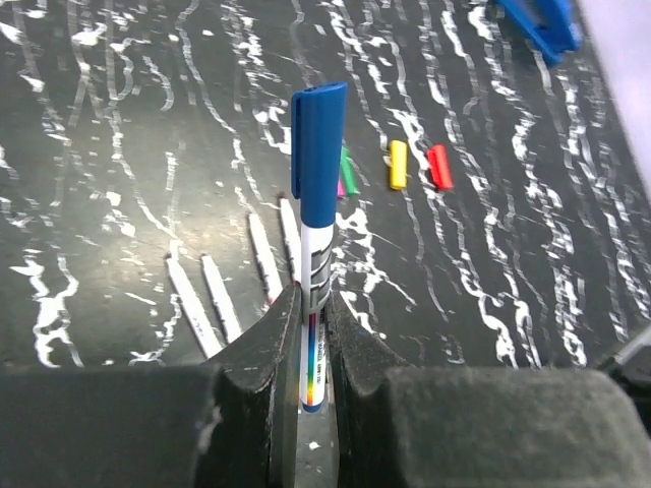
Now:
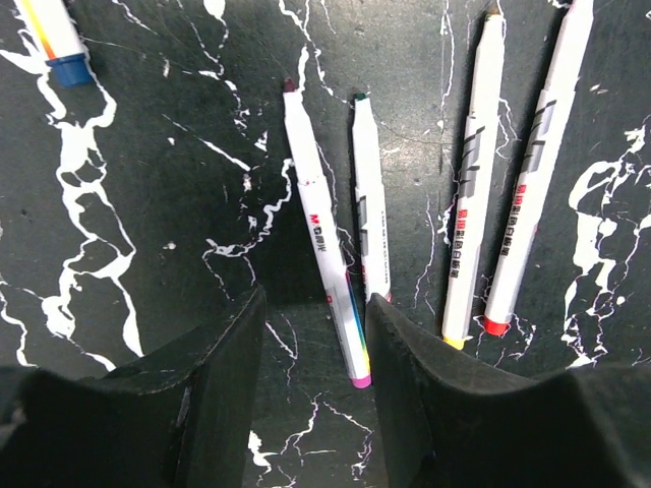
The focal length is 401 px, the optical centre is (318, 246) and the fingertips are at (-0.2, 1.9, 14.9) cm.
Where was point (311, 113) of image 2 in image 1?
[182, 268]
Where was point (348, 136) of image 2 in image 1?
[203, 275]
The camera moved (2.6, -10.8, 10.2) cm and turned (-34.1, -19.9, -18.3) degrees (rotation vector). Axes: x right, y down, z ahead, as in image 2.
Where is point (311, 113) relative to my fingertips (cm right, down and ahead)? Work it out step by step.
In image 1: (182, 268)
Lens distortion: small
With the camera's turn undone = (182, 268) rotated by (34.1, 19.9, 18.3) degrees = (360, -15)
Parallax in y = -15 - 113 = -128 px
Pixels from centre = -15 - 246 = -261 px
Depth = (focal length * move down - pixels from centre * move ahead) / parallax = (401 * (-10.8) - (-261) * 10.2) / (-128) = (-4330.8 - (-2662.2)) / (-128) = -1668.6 / (-128) = 13.0 cm
Right of the camera = (x - centre x) * depth / focal length = (311 - 318) * 13.0 / 401 = -0.2 cm
Down from the camera = (y - centre y) * depth / focal length = (113 - 246) * 13.0 / 401 = -4.3 cm
From the fingertips = (right, down, depth) - fingertips = (-0.2, -4.3, 13.0) - (-0.2, 1.9, 14.9) = (0.0, -6.2, -1.9) cm
Between the fingers? no
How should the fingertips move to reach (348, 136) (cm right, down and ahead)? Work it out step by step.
In image 1: (203, 275)
Lens distortion: small
With the camera's turn undone = (203, 275) rotated by (34.1, 19.9, 18.3) degrees = (380, 0)
Parallax in y = 0 - 136 = -136 px
Pixels from centre = 0 - 246 = -246 px
Depth = (focal length * move down - pixels from centre * move ahead) / parallax = (401 * (-10.8) - (-246) * 10.2) / (-136) = (-4330.8 - (-2509.2)) / (-136) = -1821.6 / (-136) = 13.4 cm
Right of the camera = (x - centre x) * depth / focal length = (348 - 318) * 13.4 / 401 = 1.0 cm
Down from the camera = (y - centre y) * depth / focal length = (136 - 246) * 13.4 / 401 = -3.7 cm
From the fingertips = (right, down, depth) - fingertips = (1.0, -3.7, 13.4) - (-0.2, 1.9, 14.9) = (1.2, -5.6, -1.5) cm
Between the fingers? no
